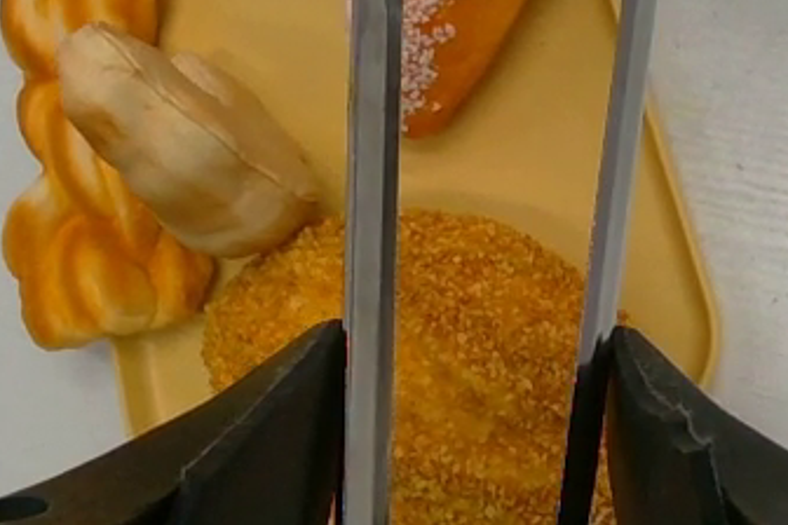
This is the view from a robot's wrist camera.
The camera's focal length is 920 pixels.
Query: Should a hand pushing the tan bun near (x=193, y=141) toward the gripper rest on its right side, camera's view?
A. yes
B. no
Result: B
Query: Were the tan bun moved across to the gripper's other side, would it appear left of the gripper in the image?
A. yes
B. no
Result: B
